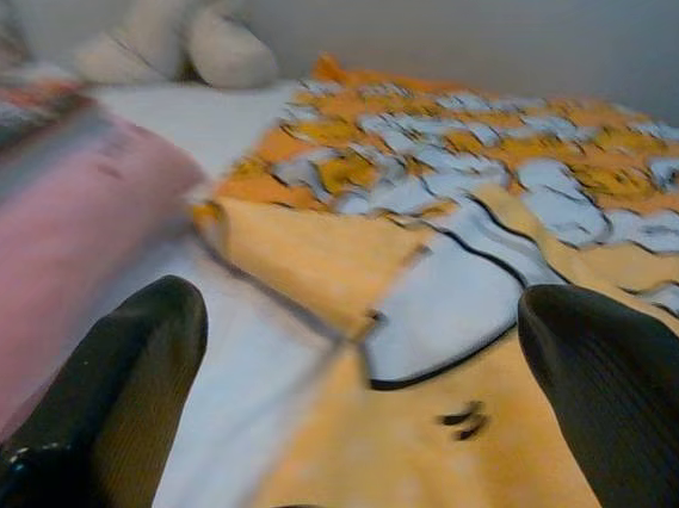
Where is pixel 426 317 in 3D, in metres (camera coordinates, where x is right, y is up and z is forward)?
(0.049, -0.036, 0.272)

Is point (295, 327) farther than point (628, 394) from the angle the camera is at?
Yes

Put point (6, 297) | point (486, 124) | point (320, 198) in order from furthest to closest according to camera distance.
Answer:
point (486, 124) > point (320, 198) > point (6, 297)

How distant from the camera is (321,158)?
647 mm

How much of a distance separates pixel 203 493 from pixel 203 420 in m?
0.04

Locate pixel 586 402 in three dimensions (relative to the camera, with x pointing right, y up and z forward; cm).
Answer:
(4.1, -2.5, 8.1)

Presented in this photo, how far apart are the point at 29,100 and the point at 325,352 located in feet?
0.94

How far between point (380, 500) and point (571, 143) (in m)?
0.74

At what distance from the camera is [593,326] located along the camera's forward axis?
7.8 cm

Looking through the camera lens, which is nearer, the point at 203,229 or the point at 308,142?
the point at 203,229

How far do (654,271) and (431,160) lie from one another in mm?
331

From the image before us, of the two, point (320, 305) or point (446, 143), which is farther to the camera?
point (446, 143)

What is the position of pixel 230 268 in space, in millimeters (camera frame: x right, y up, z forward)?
(-93, -13, 413)

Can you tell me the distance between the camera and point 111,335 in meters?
0.07

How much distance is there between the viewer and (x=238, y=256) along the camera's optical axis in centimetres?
39.2

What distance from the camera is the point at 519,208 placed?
14.01 inches

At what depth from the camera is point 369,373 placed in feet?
0.84

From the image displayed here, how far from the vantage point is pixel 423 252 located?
31.3 centimetres

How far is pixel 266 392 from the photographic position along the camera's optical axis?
0.29 metres

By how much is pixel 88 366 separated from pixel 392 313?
22.3 cm

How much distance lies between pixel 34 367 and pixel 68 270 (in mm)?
62

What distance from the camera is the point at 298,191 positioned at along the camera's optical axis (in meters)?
0.54

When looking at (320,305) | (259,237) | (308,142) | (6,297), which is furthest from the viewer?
(308,142)
